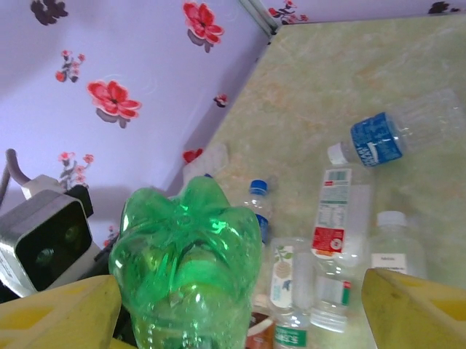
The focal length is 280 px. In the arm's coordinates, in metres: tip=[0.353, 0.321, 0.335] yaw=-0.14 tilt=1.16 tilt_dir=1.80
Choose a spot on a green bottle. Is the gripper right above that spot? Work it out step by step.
Green bottle: at (185, 262)
Spot straight below the gripper: (435, 337)
Error right in the image ~ -0.020 m
Error up in the image ~ 0.010 m
Image right, in the arm's axes = (cos(yaw), sin(yaw)) = (cos(-0.14), sin(-0.14)) = (0.990, -0.140)
Image up, in the arm's axes = (-sin(yaw), cos(yaw)) = (0.140, 0.990)
Move = error right * image right + error up * image up = -0.020 * (0.990, -0.140) + 0.010 * (0.140, 0.990) = (-0.018, 0.013) m
Target = tip + move = (0.353, 0.321) + (-0.018, 0.013) = (0.335, 0.334) m
Length of the move = sqrt((-0.018)**2 + 0.013**2) = 0.022 m
Lined up (within 0.02 m)? 0.022 >= 0.02, so no
